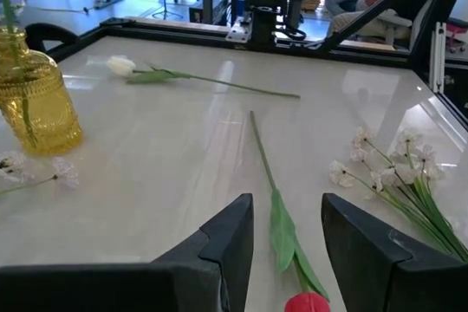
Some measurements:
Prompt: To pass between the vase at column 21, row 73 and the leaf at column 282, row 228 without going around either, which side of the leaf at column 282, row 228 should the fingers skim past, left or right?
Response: left

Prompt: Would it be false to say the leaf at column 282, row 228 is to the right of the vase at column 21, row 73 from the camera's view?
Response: no

